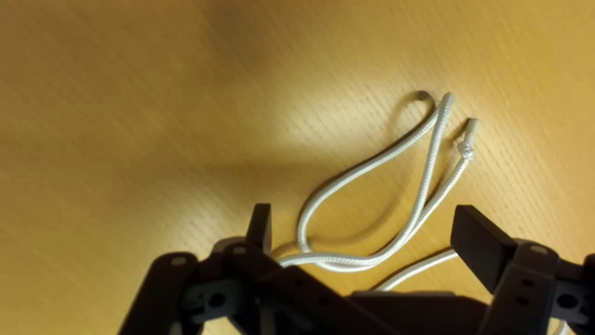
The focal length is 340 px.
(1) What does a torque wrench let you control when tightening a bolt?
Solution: How much torque is applied
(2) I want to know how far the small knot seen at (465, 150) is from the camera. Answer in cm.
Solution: approx. 23.8 centimetres
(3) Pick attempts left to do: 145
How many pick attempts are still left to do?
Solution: 145 pick attempts
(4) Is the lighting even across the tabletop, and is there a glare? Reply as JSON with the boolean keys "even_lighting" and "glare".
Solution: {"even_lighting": false, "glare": true}
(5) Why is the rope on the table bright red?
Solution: It isn't red; it's white.
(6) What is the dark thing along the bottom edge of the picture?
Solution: It is a black gripper with two fingers.
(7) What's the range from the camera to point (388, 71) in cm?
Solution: approx. 22.7 centimetres
